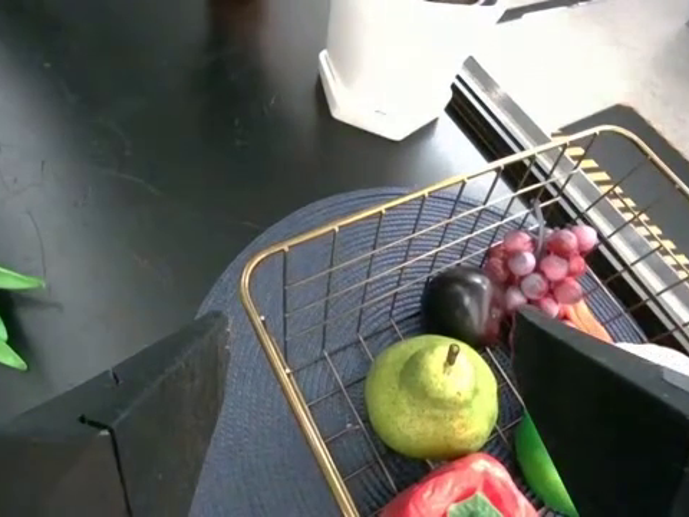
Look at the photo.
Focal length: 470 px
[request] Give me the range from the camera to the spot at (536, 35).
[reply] The spot at (536, 35) sits about 2032 millimetres away.
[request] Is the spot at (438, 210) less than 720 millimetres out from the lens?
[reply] Yep
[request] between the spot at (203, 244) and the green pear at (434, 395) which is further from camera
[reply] The spot at (203, 244) is further away.
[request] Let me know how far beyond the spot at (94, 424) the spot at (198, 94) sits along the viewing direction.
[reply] That's about 360 millimetres.
